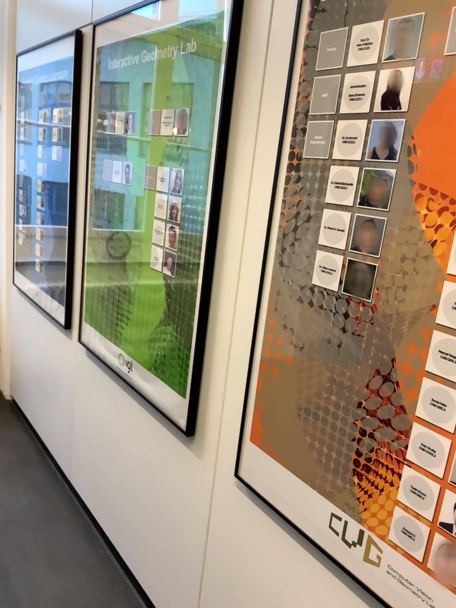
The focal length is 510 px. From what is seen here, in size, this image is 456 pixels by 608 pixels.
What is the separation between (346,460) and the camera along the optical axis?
106cm

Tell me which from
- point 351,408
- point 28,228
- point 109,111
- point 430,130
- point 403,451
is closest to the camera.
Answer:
point 430,130

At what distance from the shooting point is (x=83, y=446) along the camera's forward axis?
2.38 metres

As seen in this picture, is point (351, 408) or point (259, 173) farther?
point (259, 173)

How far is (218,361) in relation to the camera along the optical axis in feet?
4.75

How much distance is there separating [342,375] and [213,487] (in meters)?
0.66

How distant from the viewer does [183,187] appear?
1523mm

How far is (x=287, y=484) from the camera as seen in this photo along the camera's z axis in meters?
1.21

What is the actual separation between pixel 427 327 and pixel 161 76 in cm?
116

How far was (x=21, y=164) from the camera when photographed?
2.85 m

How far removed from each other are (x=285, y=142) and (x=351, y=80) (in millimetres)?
210

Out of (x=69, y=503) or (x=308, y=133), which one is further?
(x=69, y=503)

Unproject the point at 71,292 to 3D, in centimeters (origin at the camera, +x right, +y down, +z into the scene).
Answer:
(-70, -2, 229)

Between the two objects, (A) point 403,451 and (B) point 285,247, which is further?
(B) point 285,247

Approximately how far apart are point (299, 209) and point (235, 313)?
37cm

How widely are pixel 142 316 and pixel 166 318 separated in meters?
0.17

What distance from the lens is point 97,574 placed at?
6.72ft

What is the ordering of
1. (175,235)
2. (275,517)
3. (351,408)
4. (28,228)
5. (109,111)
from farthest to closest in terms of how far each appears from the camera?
(28,228), (109,111), (175,235), (275,517), (351,408)

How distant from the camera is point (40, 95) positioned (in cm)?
252

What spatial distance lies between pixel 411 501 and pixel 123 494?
4.55 ft

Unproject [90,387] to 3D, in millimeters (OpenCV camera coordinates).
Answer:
(-608, 399, 2252)

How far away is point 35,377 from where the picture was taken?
2.94 meters

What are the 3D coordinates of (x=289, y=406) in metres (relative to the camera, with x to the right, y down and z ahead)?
(0.15, 0.26, 1.20)
